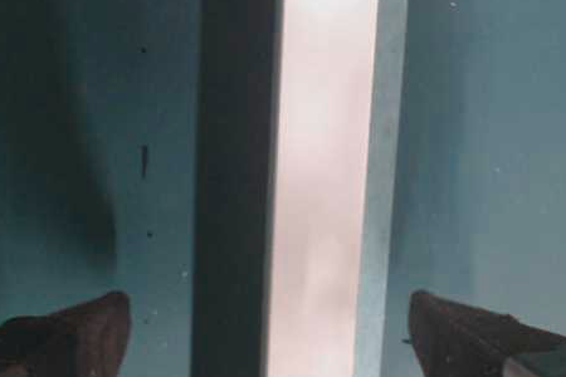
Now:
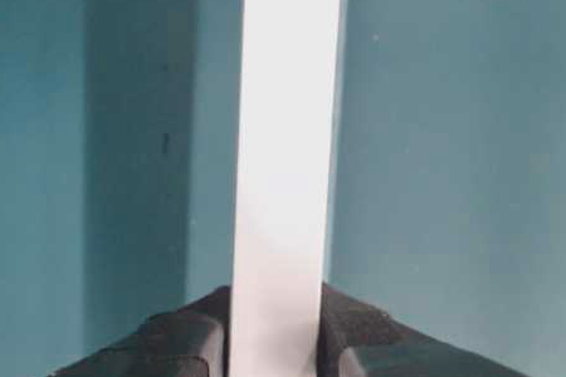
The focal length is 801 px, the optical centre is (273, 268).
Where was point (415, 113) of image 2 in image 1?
[509, 122]
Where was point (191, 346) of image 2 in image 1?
on the gripper
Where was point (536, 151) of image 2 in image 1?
out of view
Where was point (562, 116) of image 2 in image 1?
out of view
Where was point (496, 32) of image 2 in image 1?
out of view
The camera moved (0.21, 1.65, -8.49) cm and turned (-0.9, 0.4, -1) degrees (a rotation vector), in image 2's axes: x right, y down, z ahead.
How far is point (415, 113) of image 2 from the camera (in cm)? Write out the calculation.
In image 1: (509, 122)
Lens distortion: small
With the camera's turn undone = (509, 122) rotated by (0.9, -0.4, 1) degrees = (506, 113)
Parallax in x = 506 − 415 = 91 px
Pixels from centre = 506 − 273 = 233 px
Depth = (focal length × move right − pixels from centre × move ahead) ÷ parallax = (801 × 0.21 − 233 × (-8.49)) ÷ 91 = (168.21 − (-1978.17)) ÷ 91 = 2146.38 ÷ 91 = 23.6 cm
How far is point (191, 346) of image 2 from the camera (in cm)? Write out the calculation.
In image 1: it moves with the camera, so can't triangulate
Depth ≈ 10.3 cm
